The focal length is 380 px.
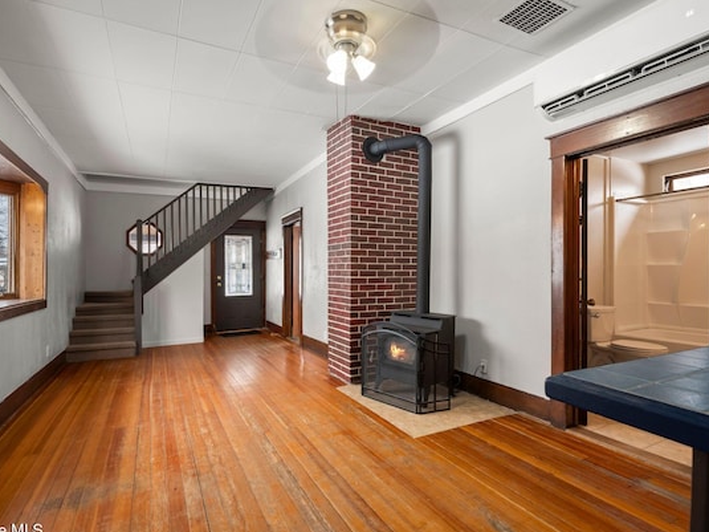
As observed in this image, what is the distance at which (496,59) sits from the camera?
2906mm

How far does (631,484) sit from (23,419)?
14.0 feet

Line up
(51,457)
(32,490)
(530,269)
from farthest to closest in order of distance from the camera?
(530,269) > (51,457) > (32,490)

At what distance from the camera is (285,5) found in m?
2.22

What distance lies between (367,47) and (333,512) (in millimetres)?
2778

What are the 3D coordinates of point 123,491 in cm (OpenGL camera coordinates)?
(-125, -122, -195)

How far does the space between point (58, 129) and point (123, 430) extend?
131 inches

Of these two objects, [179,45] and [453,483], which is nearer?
[453,483]

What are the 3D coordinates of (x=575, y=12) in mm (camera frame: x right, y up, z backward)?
(1317, 1515, -2396)

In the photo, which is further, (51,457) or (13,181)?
(13,181)

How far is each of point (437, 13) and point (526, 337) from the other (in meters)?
2.43

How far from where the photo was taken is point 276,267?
722 centimetres

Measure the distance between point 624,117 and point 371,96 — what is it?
1.92m

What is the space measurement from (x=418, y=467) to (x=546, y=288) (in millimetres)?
1679

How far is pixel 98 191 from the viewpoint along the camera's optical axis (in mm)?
6276

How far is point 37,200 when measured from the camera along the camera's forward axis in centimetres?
381

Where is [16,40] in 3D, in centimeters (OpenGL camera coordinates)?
(-223, 148, -238)

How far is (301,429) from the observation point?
9.21 ft

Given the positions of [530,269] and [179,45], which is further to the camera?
[530,269]

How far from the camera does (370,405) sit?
130 inches

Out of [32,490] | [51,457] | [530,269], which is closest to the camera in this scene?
[32,490]

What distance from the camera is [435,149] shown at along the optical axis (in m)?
4.10

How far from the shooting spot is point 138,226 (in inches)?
206
